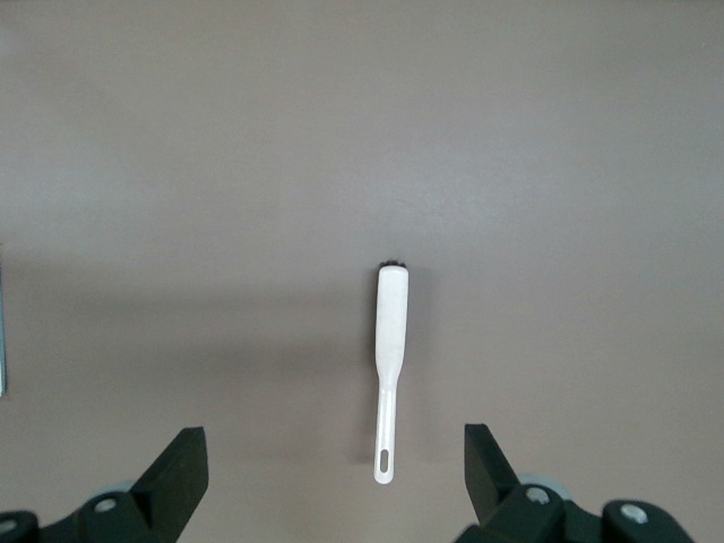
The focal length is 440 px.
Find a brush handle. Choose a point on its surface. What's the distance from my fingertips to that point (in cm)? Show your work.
Where the fingertips would meet: pixel (335, 432), depth ≈ 16.4 cm
Brush handle: pixel (388, 395), depth ≈ 57.1 cm
Ahead = object depth − fingertip depth = 57.1 − 16.4 = 40.7 cm
Right of the fingertips ≈ 4.2 cm
Down from the fingertips ≈ 10.0 cm
Distance = √(ahead² + right² + down²) = √(40.7² + 4.2² + 10.0²) = 42.1 cm
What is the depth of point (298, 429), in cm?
62.8
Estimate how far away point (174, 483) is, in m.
0.12
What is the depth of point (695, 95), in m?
0.58
